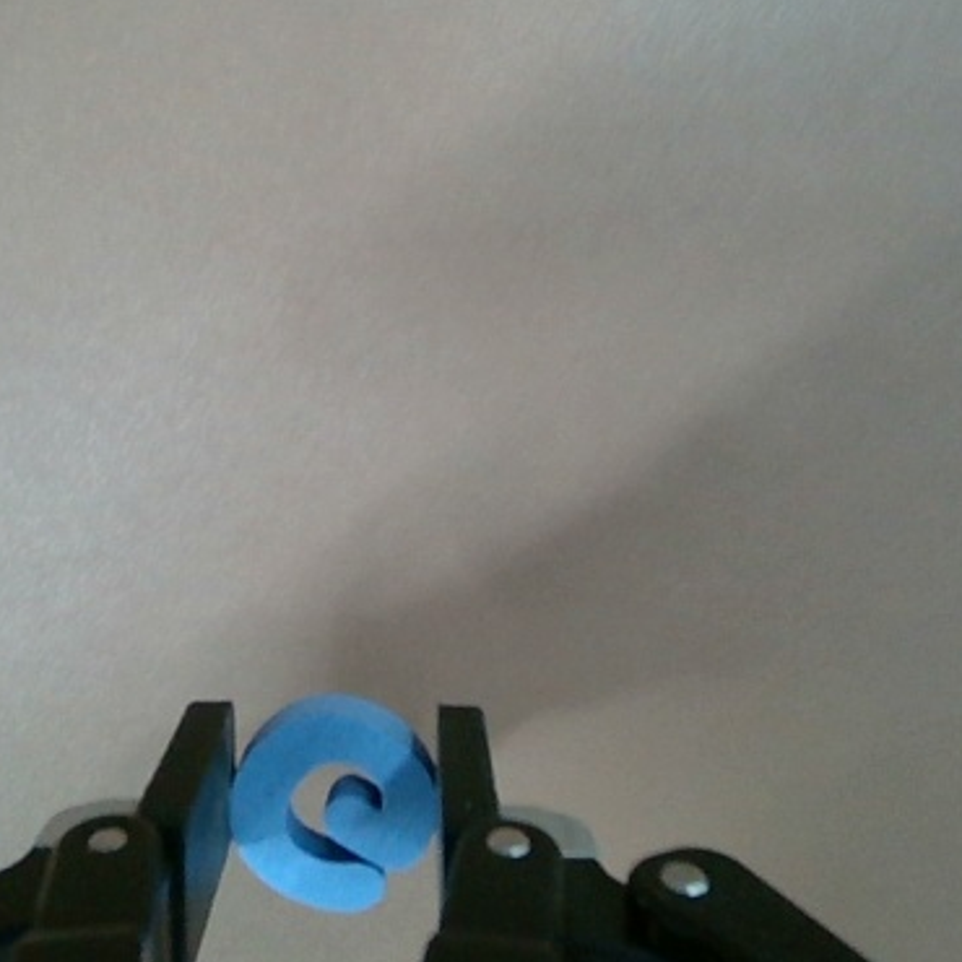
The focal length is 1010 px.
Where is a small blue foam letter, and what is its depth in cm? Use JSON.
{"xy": [334, 807], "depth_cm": 15.4}
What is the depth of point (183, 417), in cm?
18.7
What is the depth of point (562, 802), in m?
0.190
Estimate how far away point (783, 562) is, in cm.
18.5
